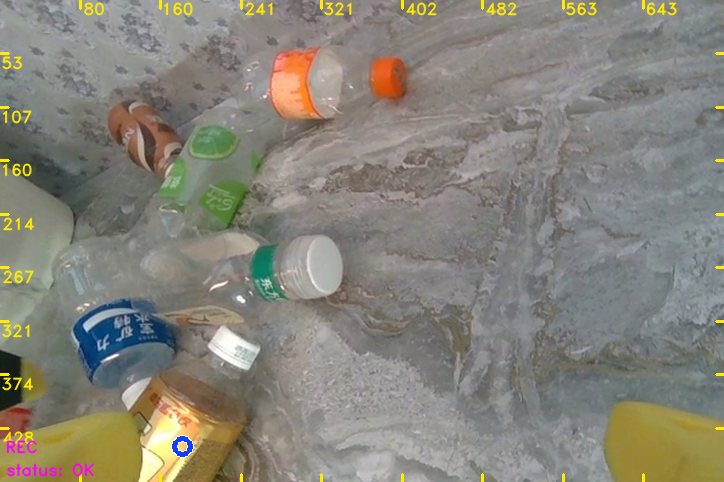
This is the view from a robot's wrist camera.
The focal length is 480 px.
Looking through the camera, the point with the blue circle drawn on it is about 26.9 cm away.
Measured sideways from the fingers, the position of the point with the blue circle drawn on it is 10.6 cm to the left.
